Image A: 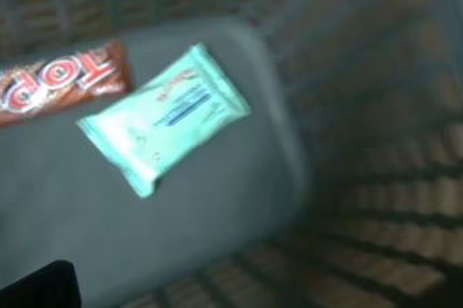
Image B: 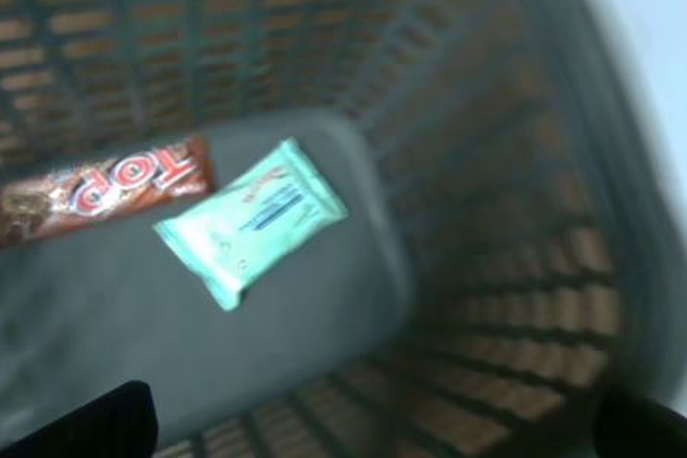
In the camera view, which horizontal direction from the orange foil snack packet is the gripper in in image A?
right

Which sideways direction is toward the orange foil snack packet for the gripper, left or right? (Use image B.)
left

